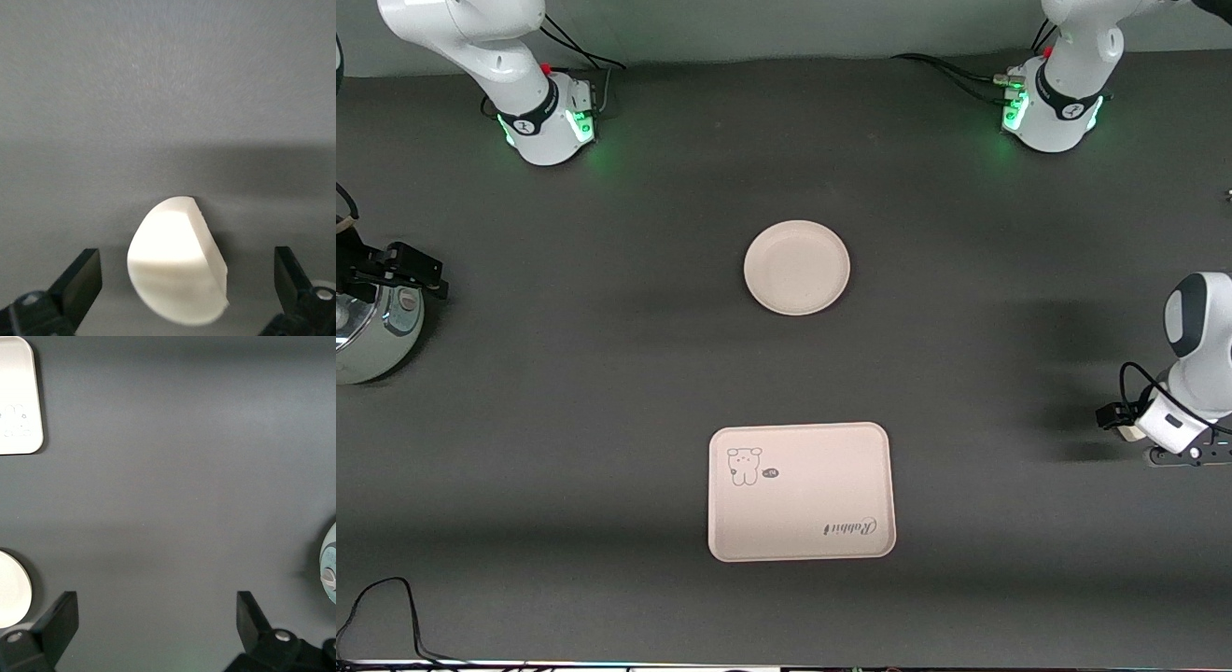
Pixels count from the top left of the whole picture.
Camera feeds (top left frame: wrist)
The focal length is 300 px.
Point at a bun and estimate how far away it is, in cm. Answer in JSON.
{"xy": [176, 271], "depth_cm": 14.3}
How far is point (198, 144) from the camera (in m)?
0.168
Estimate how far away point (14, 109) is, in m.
0.173
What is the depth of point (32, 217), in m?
0.181
